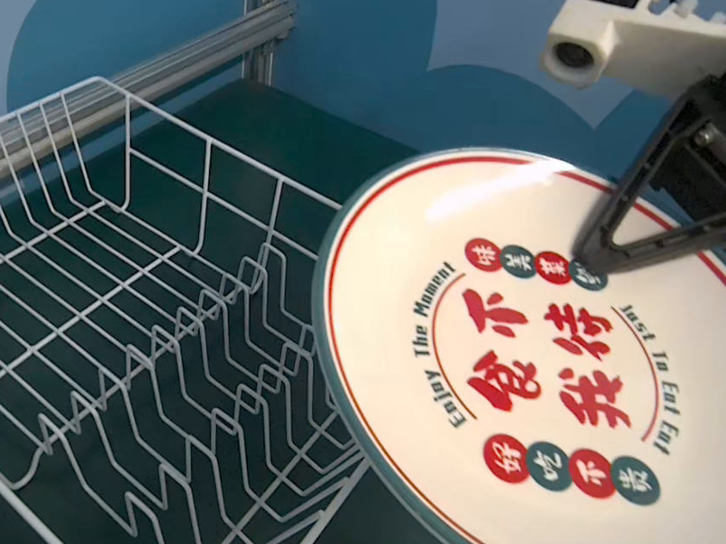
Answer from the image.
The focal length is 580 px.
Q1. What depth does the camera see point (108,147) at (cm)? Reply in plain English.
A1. The distance from the camera to point (108,147) is 63.2 cm.

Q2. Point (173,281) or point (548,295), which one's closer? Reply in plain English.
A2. Between point (548,295) and point (173,281), the one closer to the camera is point (548,295).

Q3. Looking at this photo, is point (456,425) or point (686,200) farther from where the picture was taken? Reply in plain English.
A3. Comparing point (456,425) with point (686,200), the object at greater depth is point (686,200).

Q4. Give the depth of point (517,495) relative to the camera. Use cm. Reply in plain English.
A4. In camera coordinates, point (517,495) has a depth of 20.9 cm.

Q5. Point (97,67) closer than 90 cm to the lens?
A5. yes

